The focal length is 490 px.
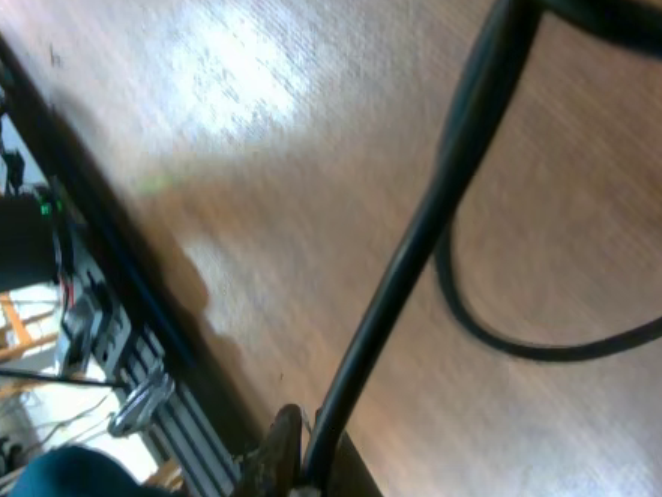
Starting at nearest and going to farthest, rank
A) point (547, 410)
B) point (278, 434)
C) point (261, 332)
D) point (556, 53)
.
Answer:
point (278, 434), point (556, 53), point (547, 410), point (261, 332)

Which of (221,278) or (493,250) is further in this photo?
(221,278)

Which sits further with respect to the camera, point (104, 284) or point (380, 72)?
point (104, 284)

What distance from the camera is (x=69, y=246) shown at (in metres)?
0.300

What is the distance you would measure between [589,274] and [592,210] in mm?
19

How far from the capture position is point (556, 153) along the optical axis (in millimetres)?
145

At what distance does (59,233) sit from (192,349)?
11.2cm

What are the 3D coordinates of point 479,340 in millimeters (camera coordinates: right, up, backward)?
(52, -32, -172)

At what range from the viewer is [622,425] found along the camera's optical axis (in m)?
0.149

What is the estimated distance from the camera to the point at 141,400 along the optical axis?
0.286 metres

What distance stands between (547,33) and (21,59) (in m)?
0.383

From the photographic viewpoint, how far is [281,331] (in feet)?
0.779

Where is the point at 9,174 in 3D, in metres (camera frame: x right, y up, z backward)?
(-0.232, 0.053, -0.341)

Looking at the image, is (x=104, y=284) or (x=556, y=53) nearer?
(x=556, y=53)

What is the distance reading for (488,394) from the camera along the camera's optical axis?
0.174 meters

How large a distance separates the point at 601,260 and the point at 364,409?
116mm

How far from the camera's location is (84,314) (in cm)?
29.4

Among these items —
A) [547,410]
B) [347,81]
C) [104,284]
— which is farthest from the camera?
[104,284]

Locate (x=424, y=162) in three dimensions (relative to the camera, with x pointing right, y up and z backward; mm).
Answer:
(32, 30, -172)

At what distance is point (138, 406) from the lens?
0.288 m

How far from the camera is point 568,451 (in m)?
0.161

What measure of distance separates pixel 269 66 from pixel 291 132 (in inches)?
1.18

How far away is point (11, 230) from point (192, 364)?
134mm
